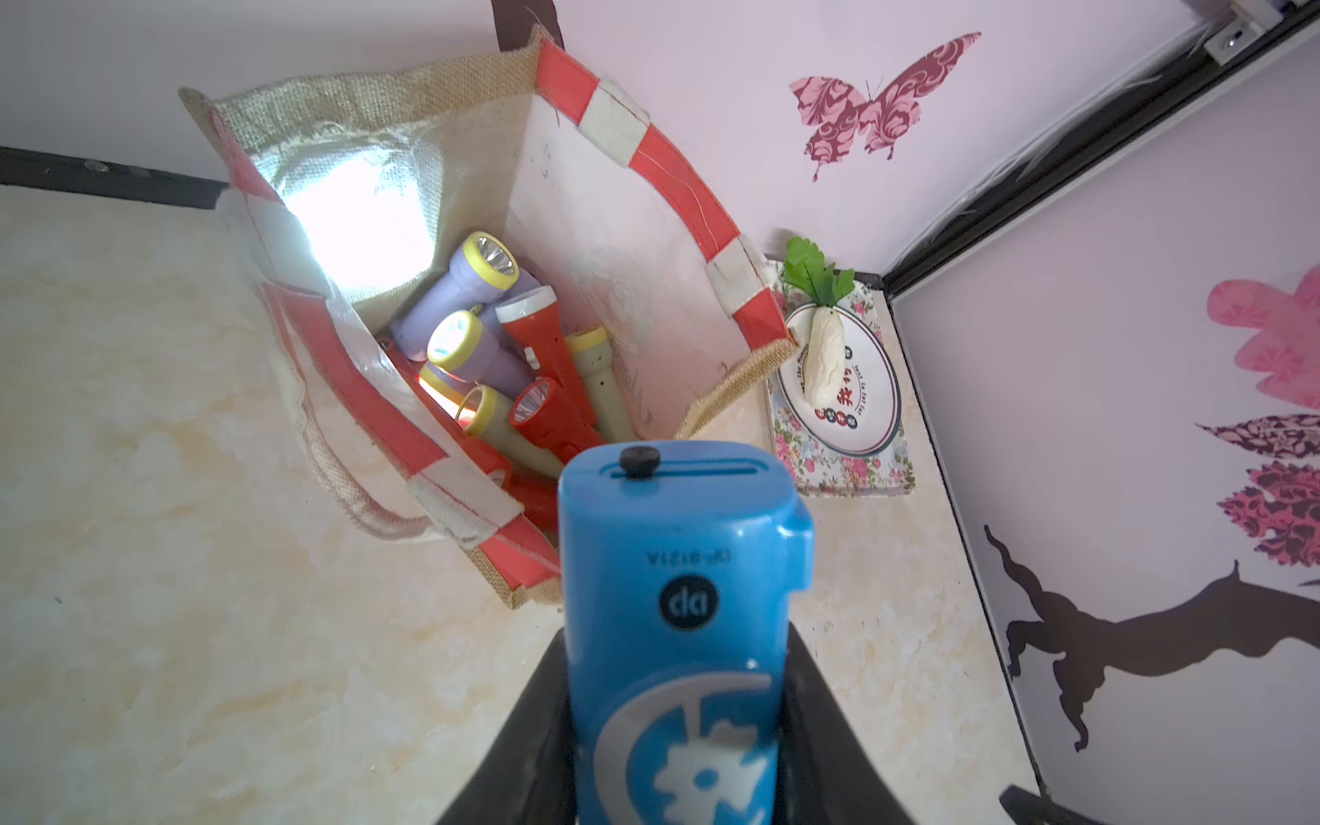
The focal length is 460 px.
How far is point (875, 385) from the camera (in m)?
0.628
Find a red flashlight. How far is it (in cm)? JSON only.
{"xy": [543, 416], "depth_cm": 34.3}
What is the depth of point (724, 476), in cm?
7.3
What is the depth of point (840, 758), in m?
0.063
